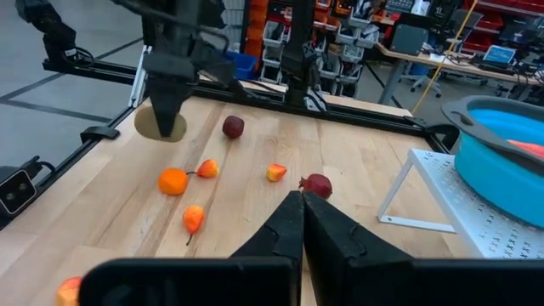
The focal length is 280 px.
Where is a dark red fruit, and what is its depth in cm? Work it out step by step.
Position in the image: (233, 124)
Opposite edges: (229, 137), (237, 118)
Size in pixels = √((237 - 229)² + (137 - 118)²) = 21 px
True size ≈ 4.2 cm
Depth = focal length · true size / size in pixels = 280 · 4.2 / 21 = 56.0 cm
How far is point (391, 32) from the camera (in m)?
2.090
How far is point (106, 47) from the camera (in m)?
2.960
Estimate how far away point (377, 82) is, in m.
3.680
